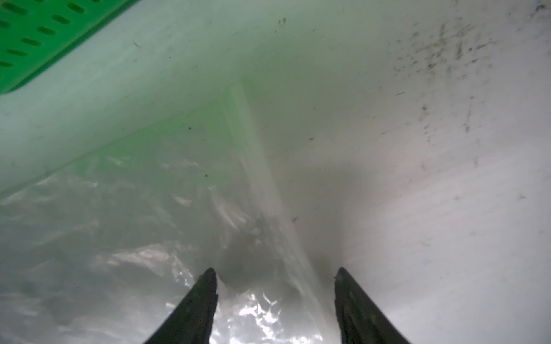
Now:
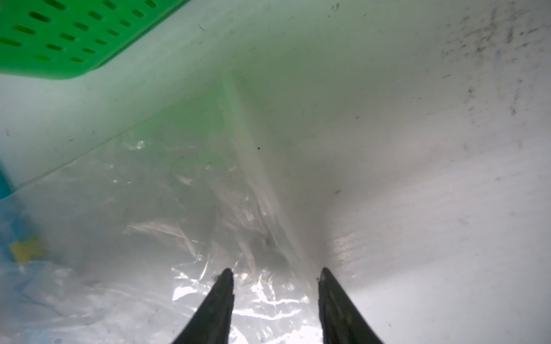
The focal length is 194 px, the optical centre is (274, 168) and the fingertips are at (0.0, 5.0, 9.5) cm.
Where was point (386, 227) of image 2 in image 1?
[350, 253]
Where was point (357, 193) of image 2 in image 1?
[328, 214]
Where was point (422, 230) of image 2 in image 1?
[386, 255]
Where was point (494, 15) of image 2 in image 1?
[443, 30]
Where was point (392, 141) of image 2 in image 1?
[350, 162]
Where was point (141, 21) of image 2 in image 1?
[68, 29]
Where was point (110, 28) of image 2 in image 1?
[26, 36]
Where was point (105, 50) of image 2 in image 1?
[25, 65]
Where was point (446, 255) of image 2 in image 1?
[411, 280]
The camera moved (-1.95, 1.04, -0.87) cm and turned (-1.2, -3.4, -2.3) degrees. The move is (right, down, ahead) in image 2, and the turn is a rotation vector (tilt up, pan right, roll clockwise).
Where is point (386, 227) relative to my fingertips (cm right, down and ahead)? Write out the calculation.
Match in image 1: (350, 253)
Lens distortion: small
With the camera's turn undone = (350, 253) rotated by (1.2, 3.4, 2.3) degrees = (359, 253)
Parallax in x = 359 − 386 = -27 px
Pixels from centre = 359 − 274 = 85 px
Depth = (focal length × move right − pixels from centre × move ahead) / parallax = (194 × (-1.95) − 85 × (-0.87)) / (-27) = (-378.3 − (-73.95)) / (-27) = -304.35 / (-27) = 11.3 cm
Right of the camera ≈ 6.6 cm
Down from the camera ≈ 3.2 cm
Offset = (right, down, depth) − fingertips = (6.6, 3.2, 11.3) − (0.0, 5.0, 9.5) = (6.6, -1.8, 1.8) cm
Would the fingertips close on that exact spot? no
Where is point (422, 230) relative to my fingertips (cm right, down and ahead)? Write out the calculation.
Match in image 1: (386, 255)
Lens distortion: small
With the camera's turn undone = (386, 255) rotated by (1.2, 3.4, 2.3) degrees = (397, 258)
Parallax in y = 258 − 230 = 28 px
Pixels from centre = 258 − 168 = 90 px
Depth = (focal length × move down − pixels from centre × move ahead) / parallax = (194 × 1.04 − 90 × (-0.87)) / 28 = (201.76 − (-78.3)) / 28 = 280.06 / 28 = 10.0 cm
Right of the camera ≈ 7.7 cm
Down from the camera ≈ 3.0 cm
Offset = (right, down, depth) − fingertips = (7.7, 3.0, 10.0) − (0.0, 5.0, 9.5) = (7.7, -2.0, 0.5) cm
Would the fingertips close on that exact spot? no
